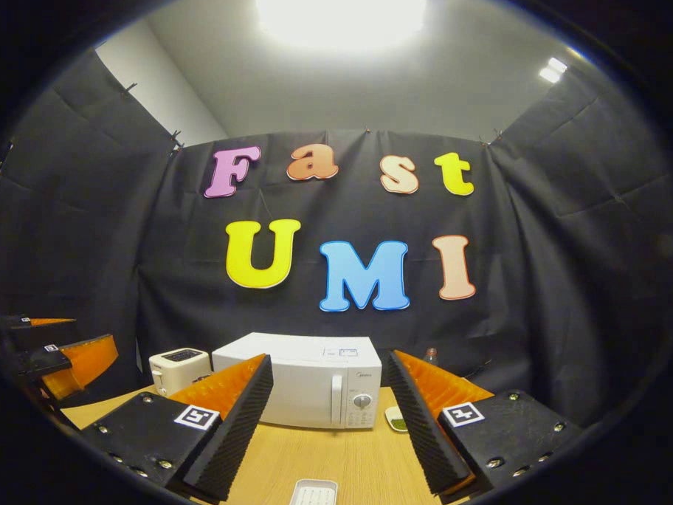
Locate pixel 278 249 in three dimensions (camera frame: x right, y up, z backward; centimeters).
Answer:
(-22.9, 1.2, -91.2)

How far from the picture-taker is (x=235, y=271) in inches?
34.93

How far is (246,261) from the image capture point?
89.7cm

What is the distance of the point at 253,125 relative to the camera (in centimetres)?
220.4

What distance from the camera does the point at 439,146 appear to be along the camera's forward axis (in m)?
1.056

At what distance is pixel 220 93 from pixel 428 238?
2.507 m

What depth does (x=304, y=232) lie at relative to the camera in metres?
0.935

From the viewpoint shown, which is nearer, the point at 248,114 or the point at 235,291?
the point at 235,291

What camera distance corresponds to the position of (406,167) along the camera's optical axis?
1.018m

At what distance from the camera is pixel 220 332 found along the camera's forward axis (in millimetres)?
824

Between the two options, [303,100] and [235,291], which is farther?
[303,100]

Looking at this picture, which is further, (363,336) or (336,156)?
(336,156)

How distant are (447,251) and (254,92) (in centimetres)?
237.4

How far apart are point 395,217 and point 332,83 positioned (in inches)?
71.41

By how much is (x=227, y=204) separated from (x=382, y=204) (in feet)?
2.263

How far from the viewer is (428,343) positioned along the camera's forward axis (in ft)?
2.684

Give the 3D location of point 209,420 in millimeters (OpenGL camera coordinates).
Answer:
(-47, -71, -57)
